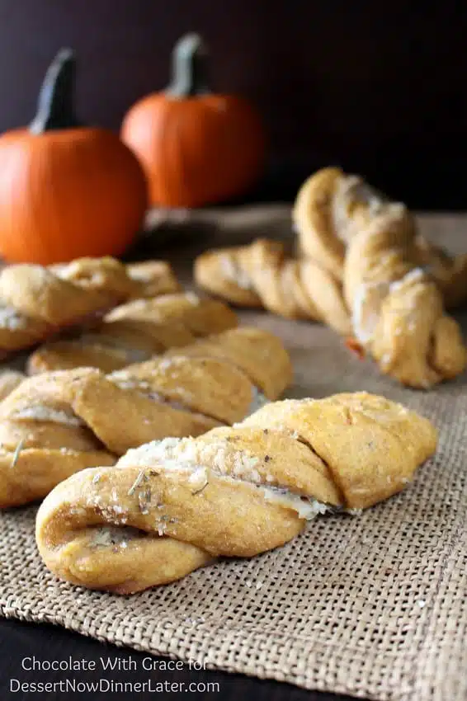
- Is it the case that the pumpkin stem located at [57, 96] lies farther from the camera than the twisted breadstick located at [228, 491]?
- yes
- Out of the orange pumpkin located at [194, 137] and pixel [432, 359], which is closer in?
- pixel [432, 359]
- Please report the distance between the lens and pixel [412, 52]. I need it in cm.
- roughly 75.4 cm
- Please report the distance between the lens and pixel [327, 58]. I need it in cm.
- roughly 77.2 cm
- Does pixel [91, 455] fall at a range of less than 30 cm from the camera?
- no
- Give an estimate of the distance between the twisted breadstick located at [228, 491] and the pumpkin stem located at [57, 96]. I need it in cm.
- roughly 29.0 cm
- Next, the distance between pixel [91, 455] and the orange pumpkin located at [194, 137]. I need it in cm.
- roughly 30.9 cm
